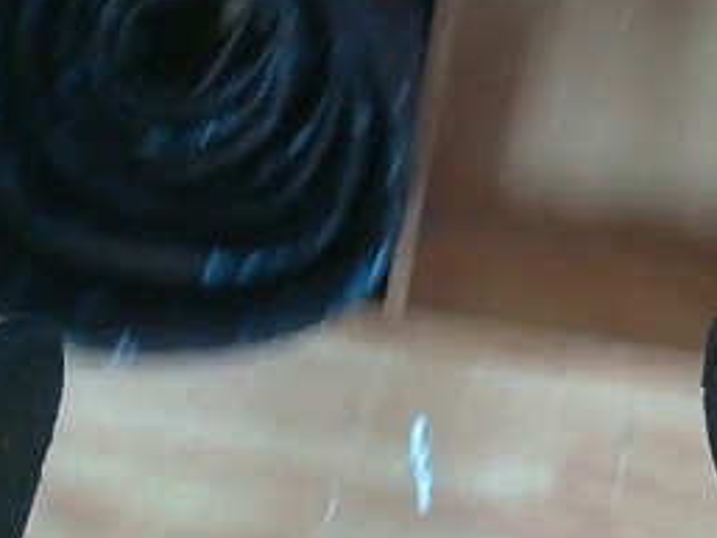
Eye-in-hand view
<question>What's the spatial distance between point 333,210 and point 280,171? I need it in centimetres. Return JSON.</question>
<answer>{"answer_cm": 1.5}</answer>
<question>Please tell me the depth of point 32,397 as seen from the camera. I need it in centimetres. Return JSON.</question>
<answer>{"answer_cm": 14.6}</answer>
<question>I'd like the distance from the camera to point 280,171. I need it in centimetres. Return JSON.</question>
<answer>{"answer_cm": 19.1}</answer>
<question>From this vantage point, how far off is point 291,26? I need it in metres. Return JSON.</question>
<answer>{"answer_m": 0.184}</answer>
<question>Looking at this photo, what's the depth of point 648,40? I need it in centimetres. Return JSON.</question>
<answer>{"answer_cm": 22.0}</answer>
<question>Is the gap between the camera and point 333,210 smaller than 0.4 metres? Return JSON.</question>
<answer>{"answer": true}</answer>
